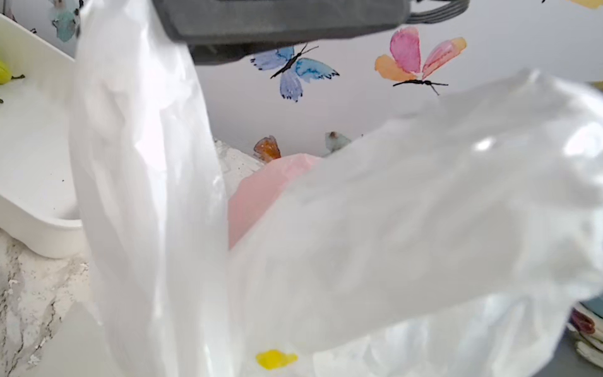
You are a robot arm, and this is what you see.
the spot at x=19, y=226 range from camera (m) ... 0.355
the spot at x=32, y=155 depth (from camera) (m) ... 0.462
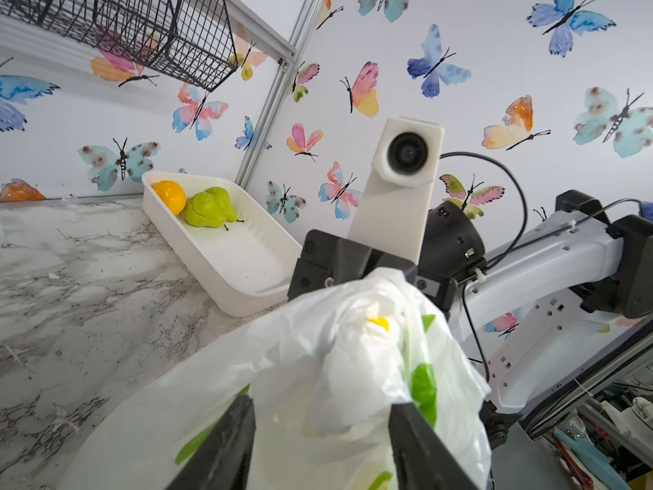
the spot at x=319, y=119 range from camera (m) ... 0.781
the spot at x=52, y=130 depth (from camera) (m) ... 0.424
